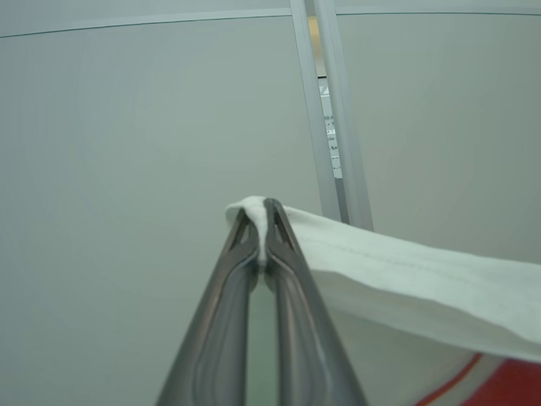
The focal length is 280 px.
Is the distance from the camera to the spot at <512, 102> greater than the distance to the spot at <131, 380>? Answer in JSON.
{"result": true}
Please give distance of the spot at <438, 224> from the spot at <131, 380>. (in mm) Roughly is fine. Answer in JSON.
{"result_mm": 578}
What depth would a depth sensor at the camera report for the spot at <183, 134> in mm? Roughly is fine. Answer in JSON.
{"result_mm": 460}
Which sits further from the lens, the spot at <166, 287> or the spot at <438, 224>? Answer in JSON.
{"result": "spot at <438, 224>"}
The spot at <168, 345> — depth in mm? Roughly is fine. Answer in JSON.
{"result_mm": 439}
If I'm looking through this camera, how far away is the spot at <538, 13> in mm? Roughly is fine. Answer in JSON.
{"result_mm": 587}
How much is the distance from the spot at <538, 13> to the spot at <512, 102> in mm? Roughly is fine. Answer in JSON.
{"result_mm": 242}
